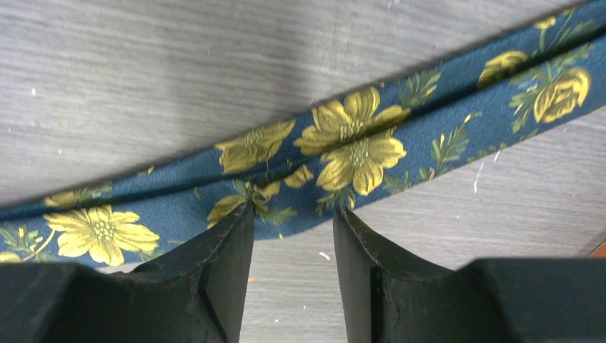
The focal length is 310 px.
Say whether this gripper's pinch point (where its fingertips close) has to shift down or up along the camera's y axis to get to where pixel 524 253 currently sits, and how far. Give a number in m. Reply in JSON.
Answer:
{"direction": "down", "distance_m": 0.037}

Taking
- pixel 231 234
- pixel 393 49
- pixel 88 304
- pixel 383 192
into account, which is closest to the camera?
pixel 88 304

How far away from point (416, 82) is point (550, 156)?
10.3 centimetres

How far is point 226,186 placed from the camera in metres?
0.141

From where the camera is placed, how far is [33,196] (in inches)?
5.45

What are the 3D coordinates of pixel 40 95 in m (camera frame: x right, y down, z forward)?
(-0.098, -0.030, 0.116)

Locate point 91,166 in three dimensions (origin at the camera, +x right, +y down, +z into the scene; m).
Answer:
(-0.092, -0.004, 0.135)

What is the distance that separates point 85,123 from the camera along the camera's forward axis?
0.124 m

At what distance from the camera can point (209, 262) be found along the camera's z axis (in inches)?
3.09

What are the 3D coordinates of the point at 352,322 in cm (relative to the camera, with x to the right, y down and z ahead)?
(1.7, 4.7, 9.8)

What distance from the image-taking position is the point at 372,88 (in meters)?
0.131

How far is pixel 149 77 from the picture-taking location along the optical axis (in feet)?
0.387

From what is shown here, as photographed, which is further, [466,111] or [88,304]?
[466,111]

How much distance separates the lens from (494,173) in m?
0.171

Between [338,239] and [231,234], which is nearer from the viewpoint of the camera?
[231,234]

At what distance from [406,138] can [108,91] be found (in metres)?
0.125

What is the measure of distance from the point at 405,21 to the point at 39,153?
0.159 m

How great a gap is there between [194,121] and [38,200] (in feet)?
0.268

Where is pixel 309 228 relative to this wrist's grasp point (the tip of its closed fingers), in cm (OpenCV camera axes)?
(0.8, 1.0, 1.3)

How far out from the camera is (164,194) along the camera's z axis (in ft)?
0.457

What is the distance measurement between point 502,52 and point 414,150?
53 mm

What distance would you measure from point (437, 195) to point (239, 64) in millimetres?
127

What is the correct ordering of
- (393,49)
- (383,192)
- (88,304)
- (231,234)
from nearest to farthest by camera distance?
(88,304) → (231,234) → (393,49) → (383,192)

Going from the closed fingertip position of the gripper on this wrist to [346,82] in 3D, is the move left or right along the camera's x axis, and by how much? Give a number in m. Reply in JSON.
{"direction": "right", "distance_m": 0.023}

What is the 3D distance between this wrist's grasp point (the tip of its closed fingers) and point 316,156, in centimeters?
3.0

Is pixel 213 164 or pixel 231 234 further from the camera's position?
pixel 213 164

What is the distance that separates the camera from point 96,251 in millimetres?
142
